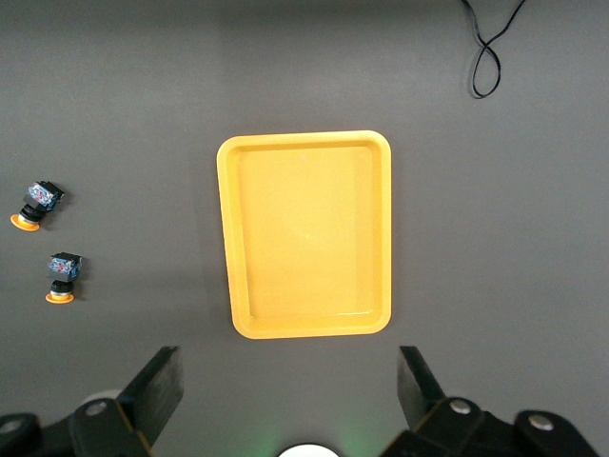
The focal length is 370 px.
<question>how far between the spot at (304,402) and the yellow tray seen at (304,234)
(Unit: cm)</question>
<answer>32.2 cm</answer>
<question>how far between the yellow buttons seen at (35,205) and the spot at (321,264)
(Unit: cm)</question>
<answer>46.6 cm</answer>
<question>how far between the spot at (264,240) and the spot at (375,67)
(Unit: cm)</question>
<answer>32.5 cm</answer>
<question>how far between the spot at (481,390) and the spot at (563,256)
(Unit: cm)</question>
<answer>28.5 cm</answer>
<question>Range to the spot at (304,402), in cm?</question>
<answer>68.7 cm</answer>
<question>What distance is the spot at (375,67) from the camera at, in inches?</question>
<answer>22.2 in</answer>
